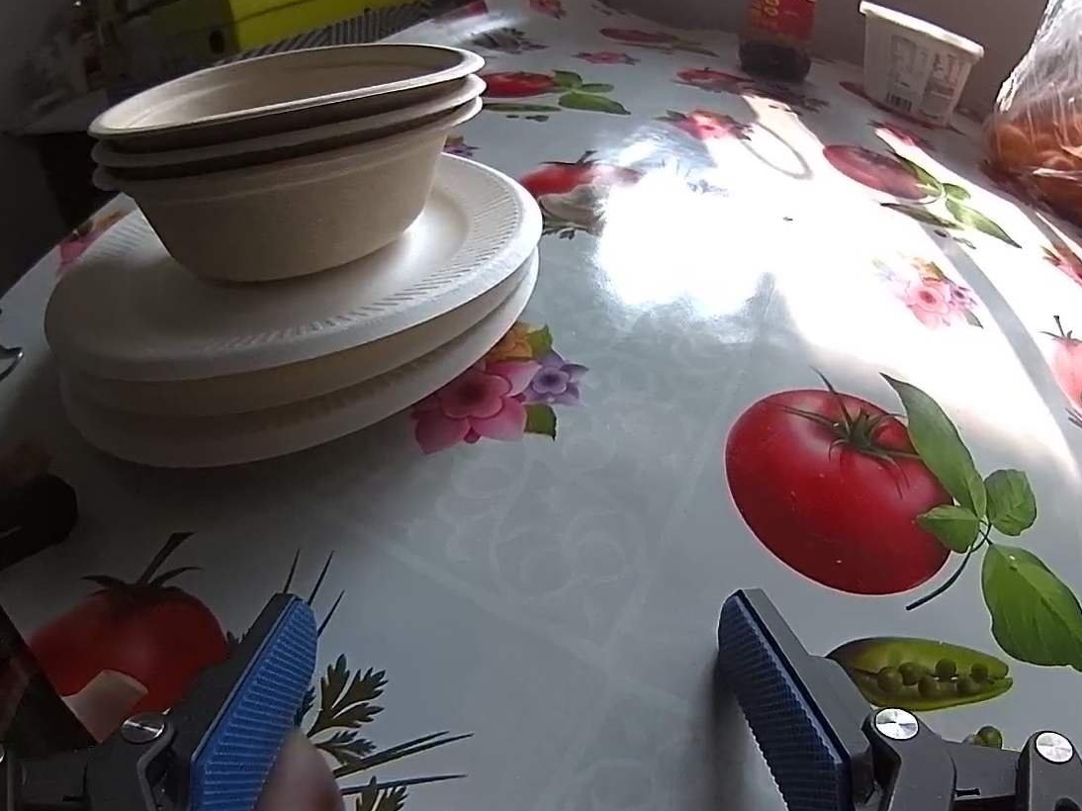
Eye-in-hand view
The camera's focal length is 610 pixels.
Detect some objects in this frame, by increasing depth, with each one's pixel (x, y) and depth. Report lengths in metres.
- white disposable plate: [184, 160], 0.122 m
- white disposable plate: [253, 391], 0.134 m
- white disposable plate: [232, 439], 0.138 m
- beige paper bowl: [293, 218], 0.149 m
- white disposable plate: [127, 310], 0.166 m
- white disposable plate: [240, 100], 0.200 m
- white plastic container: [920, 69], 0.348 m

